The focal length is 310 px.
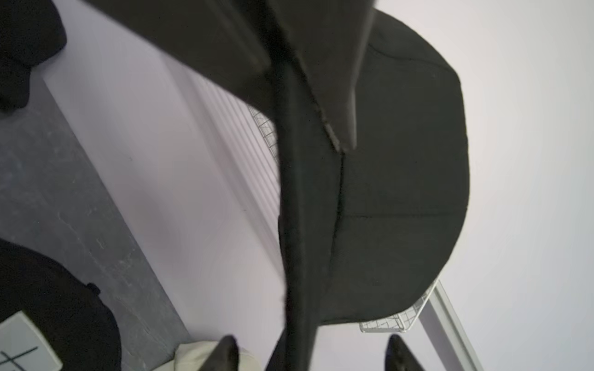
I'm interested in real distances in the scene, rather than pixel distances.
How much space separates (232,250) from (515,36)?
0.566 meters

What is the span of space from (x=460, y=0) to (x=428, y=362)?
56.9cm

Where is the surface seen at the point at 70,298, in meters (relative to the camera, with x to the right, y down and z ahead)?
(-0.193, 0.089, 0.273)

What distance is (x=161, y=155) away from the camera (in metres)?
0.504

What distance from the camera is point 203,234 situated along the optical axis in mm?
513

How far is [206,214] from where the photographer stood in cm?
51.3

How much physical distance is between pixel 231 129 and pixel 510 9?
0.488 m

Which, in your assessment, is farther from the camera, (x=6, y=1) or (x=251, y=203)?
(x=251, y=203)

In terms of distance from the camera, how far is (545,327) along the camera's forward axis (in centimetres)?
52.6

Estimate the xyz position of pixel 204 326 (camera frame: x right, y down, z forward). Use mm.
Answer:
(-151, 214, 517)

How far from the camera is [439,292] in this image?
1.653 ft

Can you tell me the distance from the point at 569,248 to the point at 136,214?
0.722 m

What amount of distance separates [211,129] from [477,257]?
1.584 feet

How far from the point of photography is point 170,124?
50.4 cm

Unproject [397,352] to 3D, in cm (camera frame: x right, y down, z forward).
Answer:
(3.0, 4.6, 9.1)

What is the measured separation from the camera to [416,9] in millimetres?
476

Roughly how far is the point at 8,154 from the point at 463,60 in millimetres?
622

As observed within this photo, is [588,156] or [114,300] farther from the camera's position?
[588,156]

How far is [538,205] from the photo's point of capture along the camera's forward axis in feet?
1.652

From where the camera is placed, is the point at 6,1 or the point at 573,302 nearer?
the point at 6,1

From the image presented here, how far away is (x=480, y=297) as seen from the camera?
520 mm
